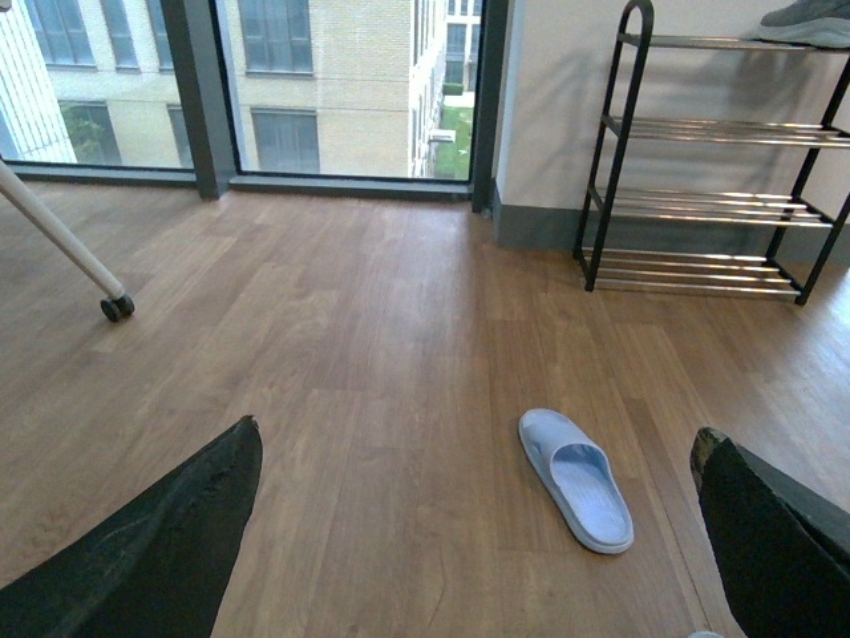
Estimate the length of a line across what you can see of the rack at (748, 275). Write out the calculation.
True span ≈ 51.6 cm
Edges: (597, 141), (805, 183)
Span in pixels = sqrt((805 - 597)^2 + (183 - 141)^2) = 212 px
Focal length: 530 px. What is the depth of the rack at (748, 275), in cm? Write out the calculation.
Distance from the camera = focal length * true span / span in pixels = 530 * 51.6 / 212 = 129.0 cm
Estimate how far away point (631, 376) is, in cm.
92.7
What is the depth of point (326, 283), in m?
1.240
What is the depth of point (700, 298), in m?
1.169
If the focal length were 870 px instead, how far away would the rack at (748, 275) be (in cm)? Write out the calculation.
Distance from the camera = focal length * true span / span in pixels = 870 * 51.6 / 212 = 211.8 cm
